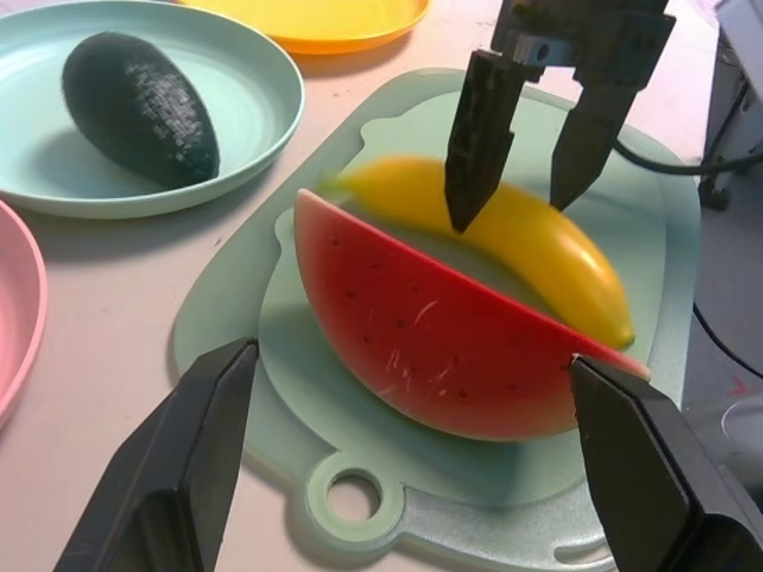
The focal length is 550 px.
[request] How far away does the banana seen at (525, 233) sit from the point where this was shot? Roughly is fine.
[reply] 0.26 m
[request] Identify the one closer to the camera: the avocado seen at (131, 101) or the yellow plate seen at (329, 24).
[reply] the avocado
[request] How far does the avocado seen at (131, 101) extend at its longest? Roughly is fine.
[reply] 0.08 m
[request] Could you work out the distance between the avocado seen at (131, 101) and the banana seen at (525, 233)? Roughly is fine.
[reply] 0.19 m
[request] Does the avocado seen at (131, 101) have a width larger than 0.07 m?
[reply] no
